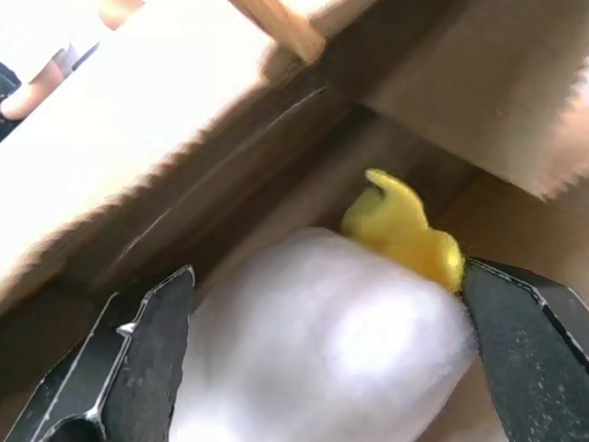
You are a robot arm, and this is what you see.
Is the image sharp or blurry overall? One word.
Blurry
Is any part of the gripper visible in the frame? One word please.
Yes
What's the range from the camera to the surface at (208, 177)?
about 0.108 m
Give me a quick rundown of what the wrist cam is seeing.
Two dark gripper fingers sit on either side of a smooth white object, with a curved yellow piece right by it. Around them are brown surfaces that look like cardboard, some with jagged edges. The upper left is very bright, and part of a person's hand seems to show in that corner.
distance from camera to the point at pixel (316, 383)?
about 0.086 m
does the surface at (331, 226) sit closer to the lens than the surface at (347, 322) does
no
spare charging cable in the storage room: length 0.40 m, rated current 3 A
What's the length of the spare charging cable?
The spare charging cable is 0.40 m long.
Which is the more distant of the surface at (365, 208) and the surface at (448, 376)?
the surface at (365, 208)
